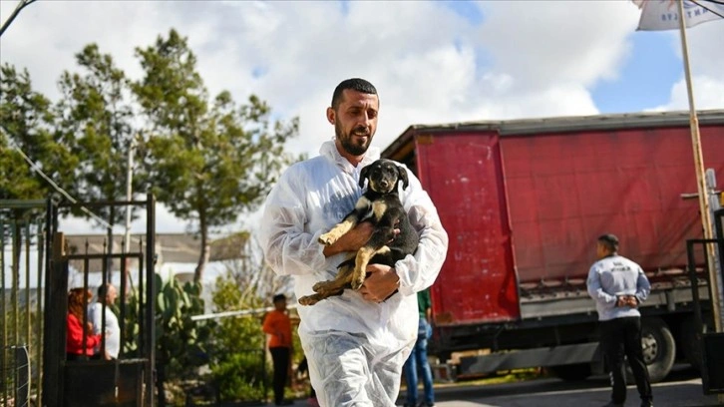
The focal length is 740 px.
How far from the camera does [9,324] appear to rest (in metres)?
6.98

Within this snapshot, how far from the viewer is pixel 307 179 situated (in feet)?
9.67

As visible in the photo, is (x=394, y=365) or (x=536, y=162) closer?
(x=394, y=365)

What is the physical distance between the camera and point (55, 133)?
1944 cm

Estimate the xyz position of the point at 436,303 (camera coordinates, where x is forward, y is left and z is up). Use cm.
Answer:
(955, -96, -129)

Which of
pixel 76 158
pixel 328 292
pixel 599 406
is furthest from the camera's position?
pixel 76 158

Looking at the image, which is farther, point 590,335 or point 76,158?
point 76,158

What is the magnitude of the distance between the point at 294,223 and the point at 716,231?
245 inches

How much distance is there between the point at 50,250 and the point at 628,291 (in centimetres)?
562

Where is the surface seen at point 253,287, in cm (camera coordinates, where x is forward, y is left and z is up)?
(1992, 290, -226)

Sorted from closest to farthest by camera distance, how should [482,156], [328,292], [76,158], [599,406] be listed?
[328,292] < [599,406] < [482,156] < [76,158]

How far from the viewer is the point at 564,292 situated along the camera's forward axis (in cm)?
1001

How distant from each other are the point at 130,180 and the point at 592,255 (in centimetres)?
1332

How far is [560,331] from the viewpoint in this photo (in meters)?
10.3

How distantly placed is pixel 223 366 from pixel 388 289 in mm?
9300

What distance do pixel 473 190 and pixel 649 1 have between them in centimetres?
352

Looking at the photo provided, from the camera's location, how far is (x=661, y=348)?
10.3 meters

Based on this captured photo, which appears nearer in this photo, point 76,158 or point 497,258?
point 497,258

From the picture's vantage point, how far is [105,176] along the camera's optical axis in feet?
66.5

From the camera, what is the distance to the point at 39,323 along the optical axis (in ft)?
23.4

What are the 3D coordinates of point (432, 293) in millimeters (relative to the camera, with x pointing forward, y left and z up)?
(9547, -903, -1159)

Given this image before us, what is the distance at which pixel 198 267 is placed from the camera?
22.2m

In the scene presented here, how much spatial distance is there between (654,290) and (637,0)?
4.00m
